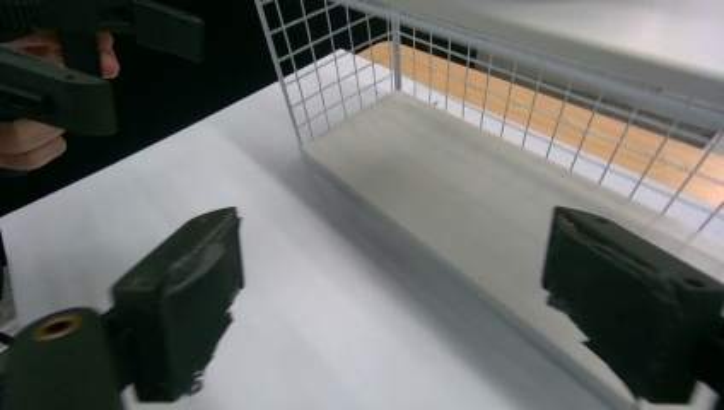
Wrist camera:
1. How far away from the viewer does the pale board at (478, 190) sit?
33.8 cm from the camera.
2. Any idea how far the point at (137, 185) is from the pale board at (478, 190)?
That's roughly 37.7 cm.
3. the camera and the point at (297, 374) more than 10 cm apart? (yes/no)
Yes
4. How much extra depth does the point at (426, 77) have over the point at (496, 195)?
Something like 18.8 cm.
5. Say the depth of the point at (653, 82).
It's about 11.8 cm away.
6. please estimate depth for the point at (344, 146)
Roughly 40.6 cm.
